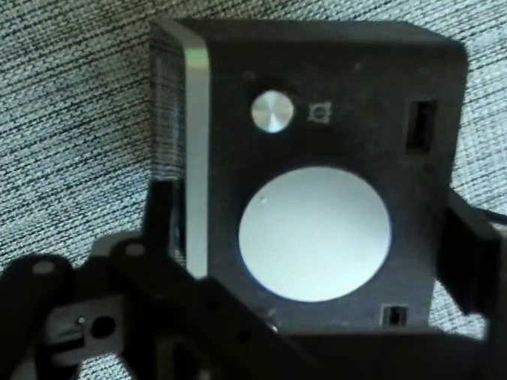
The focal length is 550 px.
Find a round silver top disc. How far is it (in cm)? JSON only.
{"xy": [317, 226], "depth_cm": 14.4}
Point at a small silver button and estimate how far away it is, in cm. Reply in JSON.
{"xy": [273, 109], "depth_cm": 13.7}
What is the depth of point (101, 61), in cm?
20.4
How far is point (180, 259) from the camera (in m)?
0.15
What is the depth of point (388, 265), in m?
0.15
